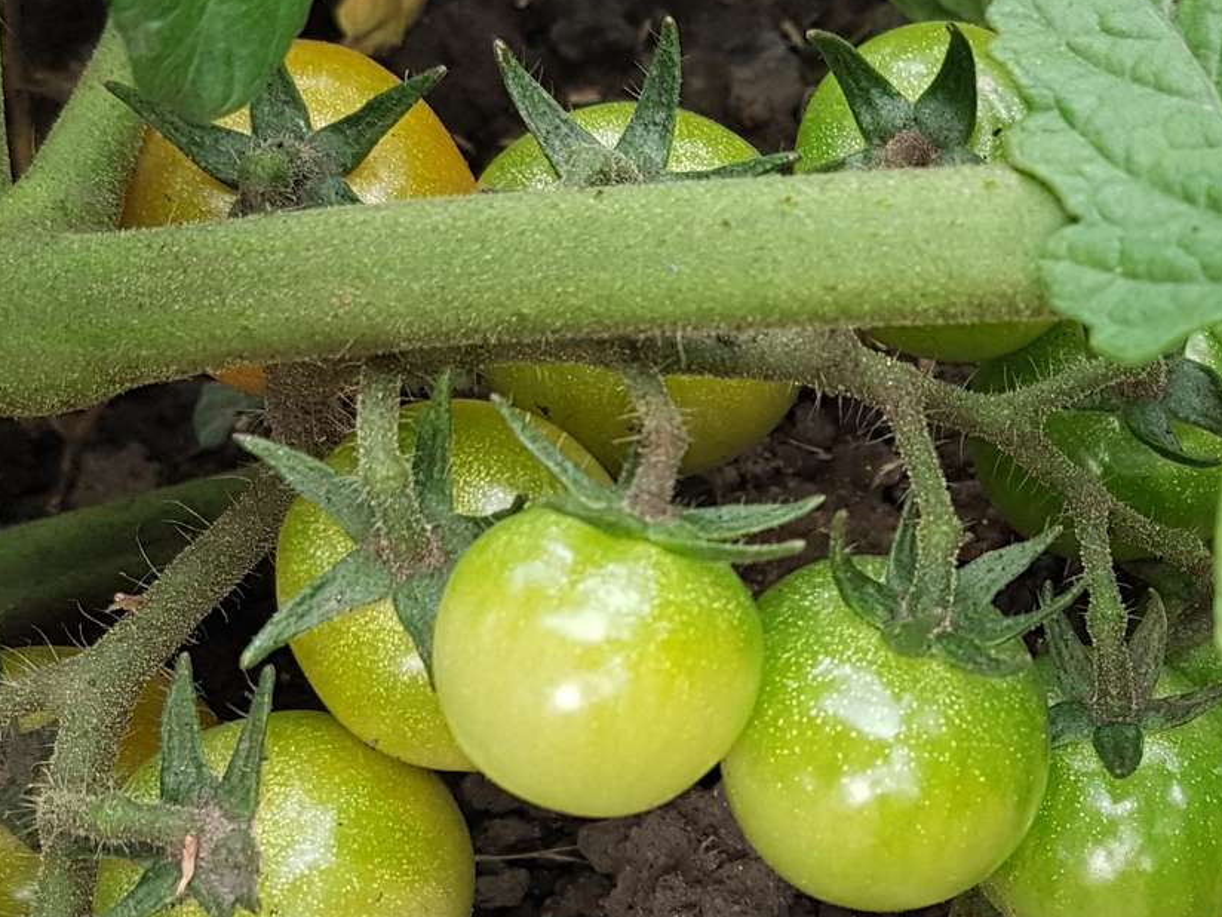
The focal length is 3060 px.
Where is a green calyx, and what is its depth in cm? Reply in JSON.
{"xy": [282, 141], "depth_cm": 21.9}
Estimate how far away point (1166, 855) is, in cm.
22.4
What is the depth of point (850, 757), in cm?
21.2
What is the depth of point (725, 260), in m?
0.201
